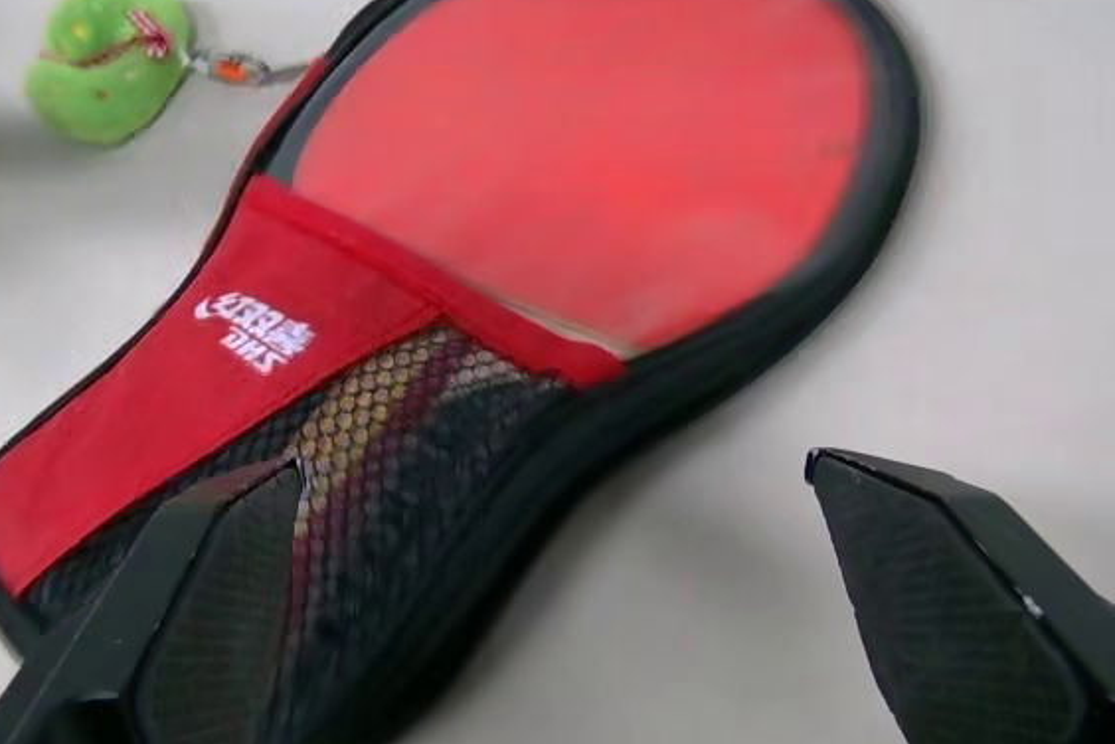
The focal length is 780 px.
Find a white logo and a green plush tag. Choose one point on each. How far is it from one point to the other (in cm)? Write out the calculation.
White logo: pixel (265, 339), depth ≈ 18.7 cm
Green plush tag: pixel (97, 88), depth ≈ 26.7 cm
Offset across the image ≈ 12.4 cm
Depth offset = 26.7 - 18.7 = 8.0 cm
Distance = sqrt(offset across the image^2 + depth offset^2) = sqrt(12.4^2 + 8.0^2) = 14.8 cm
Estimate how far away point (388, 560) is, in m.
0.155
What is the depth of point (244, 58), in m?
0.278
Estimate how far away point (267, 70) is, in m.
0.272
